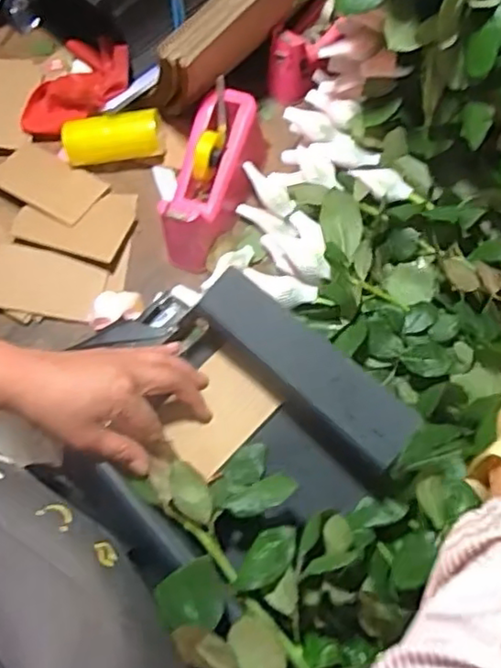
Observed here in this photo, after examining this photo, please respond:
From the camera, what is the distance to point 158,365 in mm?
561

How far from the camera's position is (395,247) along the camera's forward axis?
0.639 metres

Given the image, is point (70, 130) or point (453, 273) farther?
point (70, 130)

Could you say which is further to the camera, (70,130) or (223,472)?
(70,130)

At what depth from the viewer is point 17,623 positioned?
0.276 metres

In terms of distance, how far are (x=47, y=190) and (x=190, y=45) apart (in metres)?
0.292

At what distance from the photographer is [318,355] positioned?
1.799 feet

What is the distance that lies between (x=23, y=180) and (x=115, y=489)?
484 millimetres

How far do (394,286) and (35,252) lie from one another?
0.450 metres

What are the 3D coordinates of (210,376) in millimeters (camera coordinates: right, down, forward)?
(-38, 35, 607)

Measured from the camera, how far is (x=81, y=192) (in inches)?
32.47

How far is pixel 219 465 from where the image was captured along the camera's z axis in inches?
22.99

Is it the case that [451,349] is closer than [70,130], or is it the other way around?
[451,349]

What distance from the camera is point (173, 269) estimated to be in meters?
0.794

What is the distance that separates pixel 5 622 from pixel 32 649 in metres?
0.015

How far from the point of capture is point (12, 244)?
801 millimetres

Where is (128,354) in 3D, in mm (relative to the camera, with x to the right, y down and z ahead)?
(-107, 13, 564)

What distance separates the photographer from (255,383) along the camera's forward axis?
23.48 inches

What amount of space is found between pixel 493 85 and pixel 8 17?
763mm

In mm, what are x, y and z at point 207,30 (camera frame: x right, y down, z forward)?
(-48, -337, 656)

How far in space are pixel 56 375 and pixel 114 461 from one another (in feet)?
0.284
